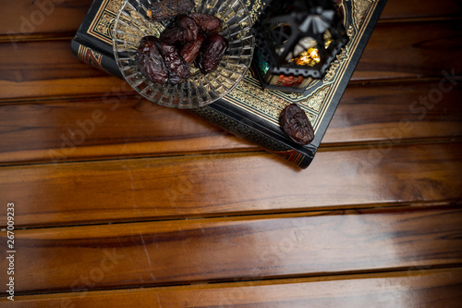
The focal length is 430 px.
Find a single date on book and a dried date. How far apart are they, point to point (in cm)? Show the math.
Single date on book: at (297, 124), depth ≈ 42.3 cm
Dried date: at (151, 60), depth ≈ 37.4 cm
Gap in the image plane ≈ 14.2 cm
Depth gap = 42.3 − 37.4 = 4.9 cm
Straight-line distance = √(gap in the image plane² + depth gap²) = √(14.2² + 4.9²) = 15.0 cm
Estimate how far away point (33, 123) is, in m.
0.465
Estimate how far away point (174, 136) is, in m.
0.467
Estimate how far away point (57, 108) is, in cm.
46.8
